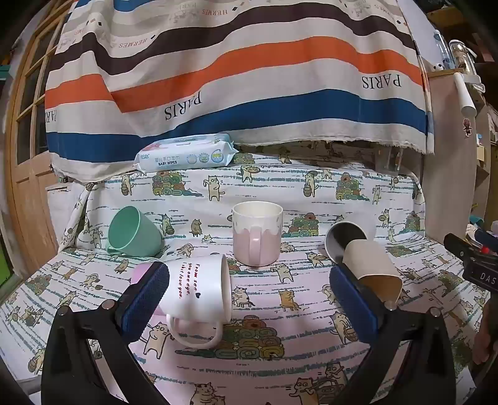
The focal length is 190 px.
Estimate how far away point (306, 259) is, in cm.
33.1
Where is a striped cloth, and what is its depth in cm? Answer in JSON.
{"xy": [140, 72], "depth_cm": 30.3}
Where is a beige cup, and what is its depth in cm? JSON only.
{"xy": [367, 259], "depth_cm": 19.6}
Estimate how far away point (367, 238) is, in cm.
26.2
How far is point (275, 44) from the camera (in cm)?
31.0
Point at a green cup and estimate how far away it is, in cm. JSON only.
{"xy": [135, 241], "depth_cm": 29.2}
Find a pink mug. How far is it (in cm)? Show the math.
Location: (256, 221)
Endpoints: (232, 233), (281, 233)
Apparent span = 281 − 232 = 49 px
Actual span ≈ 7.7 cm
Depth = focal length × actual span / apparent span = 190 × 7.7 / 49 = 29.9 cm
